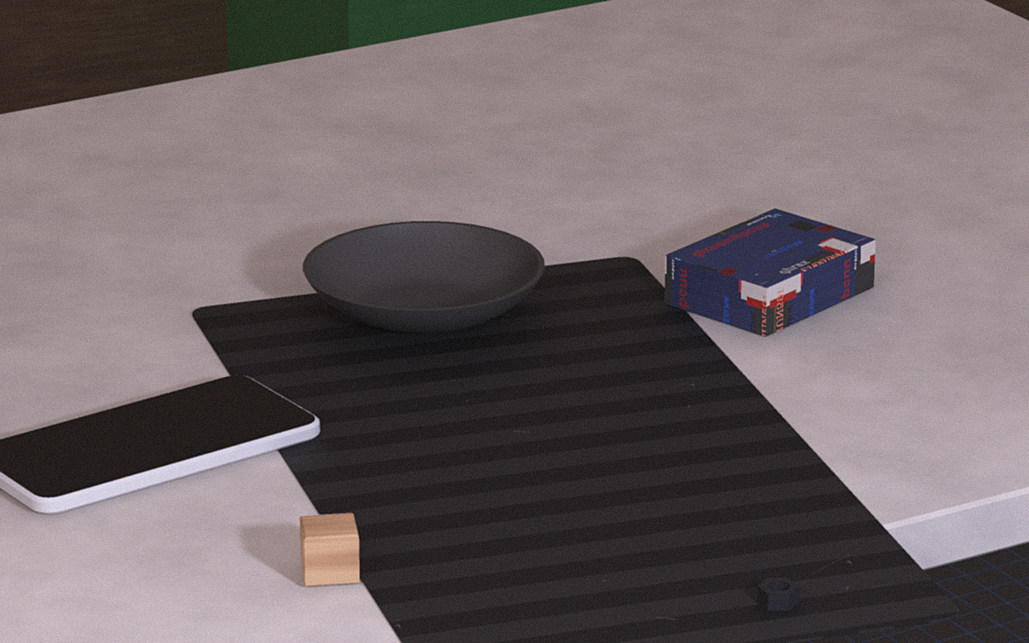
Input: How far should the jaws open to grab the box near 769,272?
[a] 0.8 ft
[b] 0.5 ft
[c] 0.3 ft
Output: c
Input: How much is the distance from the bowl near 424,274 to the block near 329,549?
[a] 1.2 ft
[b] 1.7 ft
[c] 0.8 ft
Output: a
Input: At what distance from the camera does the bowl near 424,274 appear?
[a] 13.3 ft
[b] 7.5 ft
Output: b
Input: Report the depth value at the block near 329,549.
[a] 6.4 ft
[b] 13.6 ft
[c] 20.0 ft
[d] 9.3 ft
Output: a
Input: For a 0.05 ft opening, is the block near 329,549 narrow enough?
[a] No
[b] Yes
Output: a
